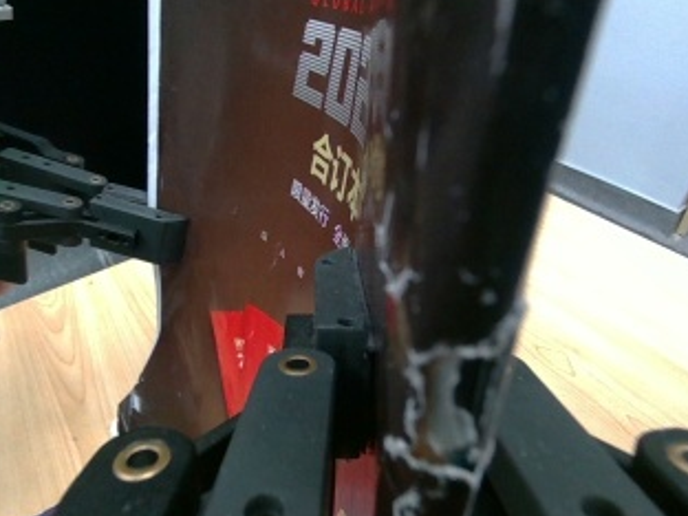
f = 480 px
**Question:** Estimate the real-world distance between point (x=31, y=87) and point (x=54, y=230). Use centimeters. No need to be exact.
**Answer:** 112 centimeters

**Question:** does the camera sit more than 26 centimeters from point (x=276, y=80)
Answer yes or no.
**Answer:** No

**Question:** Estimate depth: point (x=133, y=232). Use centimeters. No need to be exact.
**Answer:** 20 centimeters

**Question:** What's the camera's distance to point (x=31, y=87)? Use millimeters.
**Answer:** 1065 millimeters

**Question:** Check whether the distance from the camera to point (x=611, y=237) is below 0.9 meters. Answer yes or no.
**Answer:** Yes

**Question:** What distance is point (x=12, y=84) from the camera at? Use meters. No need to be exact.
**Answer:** 1.04 meters

